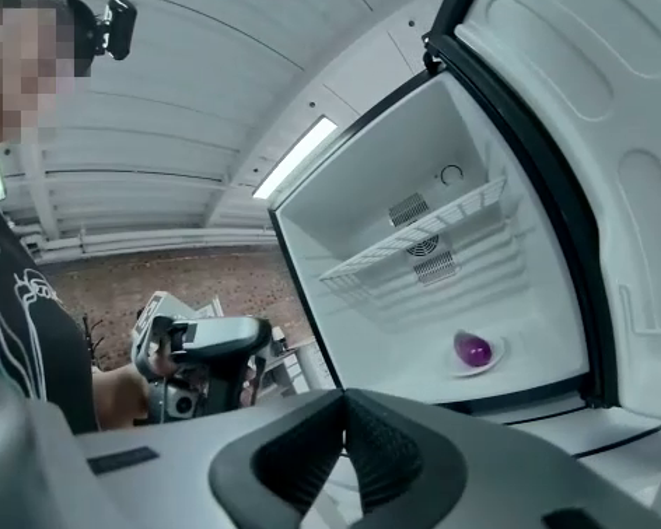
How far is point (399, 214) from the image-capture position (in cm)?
47.4

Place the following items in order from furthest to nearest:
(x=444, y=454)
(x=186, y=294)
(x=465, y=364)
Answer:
(x=186, y=294)
(x=465, y=364)
(x=444, y=454)

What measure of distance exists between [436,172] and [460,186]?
0.195ft

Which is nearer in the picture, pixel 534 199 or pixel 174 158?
pixel 534 199

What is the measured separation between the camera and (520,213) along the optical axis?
221 mm

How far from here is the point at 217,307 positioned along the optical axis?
68.15 inches

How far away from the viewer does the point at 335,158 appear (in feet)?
1.084

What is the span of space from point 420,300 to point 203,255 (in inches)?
125.05

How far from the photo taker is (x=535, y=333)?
25.5 cm

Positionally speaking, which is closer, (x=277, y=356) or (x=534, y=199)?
(x=534, y=199)

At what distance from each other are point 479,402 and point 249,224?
3800mm

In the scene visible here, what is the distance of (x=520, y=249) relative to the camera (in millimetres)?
306

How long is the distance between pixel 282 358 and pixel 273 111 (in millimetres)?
2748

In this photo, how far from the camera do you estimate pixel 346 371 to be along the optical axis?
0.364 meters

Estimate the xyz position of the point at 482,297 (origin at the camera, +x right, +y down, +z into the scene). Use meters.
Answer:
(0.312, 0.062, 0.369)

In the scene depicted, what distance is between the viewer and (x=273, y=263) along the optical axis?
3.730m

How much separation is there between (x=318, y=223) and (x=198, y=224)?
3117 mm

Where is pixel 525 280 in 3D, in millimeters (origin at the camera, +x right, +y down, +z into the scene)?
(372, 22, 310)

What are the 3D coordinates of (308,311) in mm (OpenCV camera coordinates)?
(-42, 88, 392)

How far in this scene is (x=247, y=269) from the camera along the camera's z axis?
10.826ft

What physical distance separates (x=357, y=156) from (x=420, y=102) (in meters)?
0.127

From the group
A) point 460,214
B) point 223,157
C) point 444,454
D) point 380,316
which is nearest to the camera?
point 444,454

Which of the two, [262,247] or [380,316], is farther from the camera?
[262,247]
